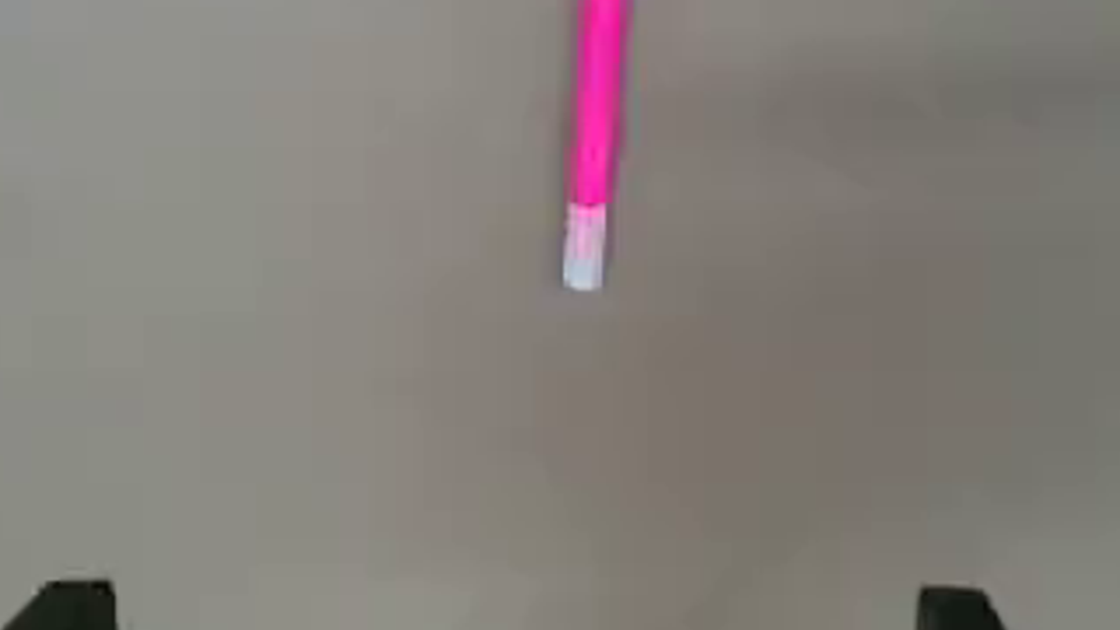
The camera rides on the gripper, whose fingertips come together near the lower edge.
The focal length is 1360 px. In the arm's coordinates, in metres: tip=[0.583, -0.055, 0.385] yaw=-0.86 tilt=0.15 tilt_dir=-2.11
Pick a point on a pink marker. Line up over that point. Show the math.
Pink marker: at (603, 5)
Spot straight below the gripper: (545, 32)
Error right in the picture ≈ 0.022 m
Error up in the picture ≈ 0.012 m
Picture right, in the arm's axes = (cos(yaw), sin(yaw)) = (cos(-0.86), sin(-0.86)) = (0.652, -0.758)
Picture up, in the arm's axes = (-sin(yaw), cos(yaw)) = (0.758, 0.652)
Move = error right * picture right + error up * picture up = 0.022 * (0.652, -0.758) + 0.012 * (0.758, 0.652) = (0.023, -0.009) m
Goal = tip + move = (0.583, -0.055) + (0.023, -0.009) = (0.606, -0.064) m
Distance to move = sqrt(0.023^2 + (-0.009)^2) = 0.025 m
Lined up already (within 0.02 m)? 0.025 >= 0.02, so no
